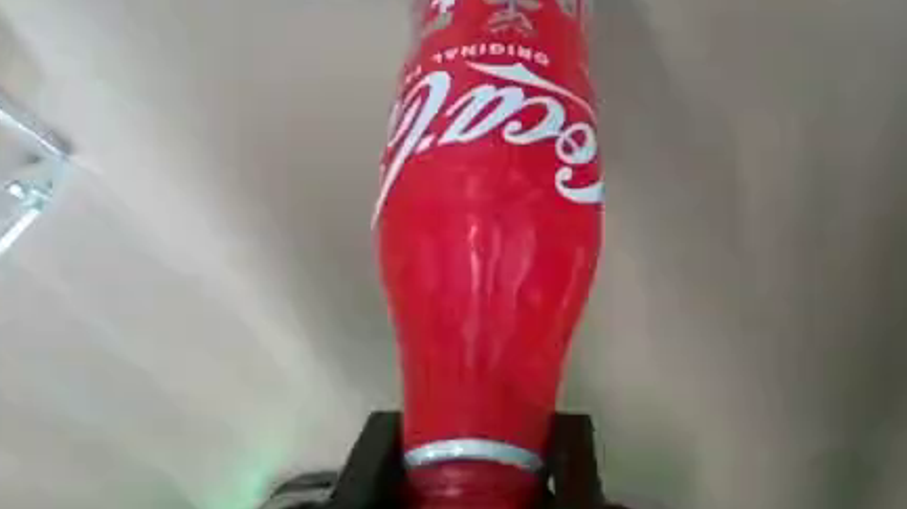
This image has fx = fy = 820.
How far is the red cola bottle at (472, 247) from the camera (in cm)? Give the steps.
Actual size ≈ 4.6 cm
Edge pixels: (378, 247), (600, 247)
Size in pixels = 600 - 378 = 222 px
Distance from the camera = focal length · actual size / size in pixels = 820 · 4.6 / 222 = 17.0 cm
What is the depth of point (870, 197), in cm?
34.5
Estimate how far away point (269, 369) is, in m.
0.459
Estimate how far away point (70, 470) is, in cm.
56.4
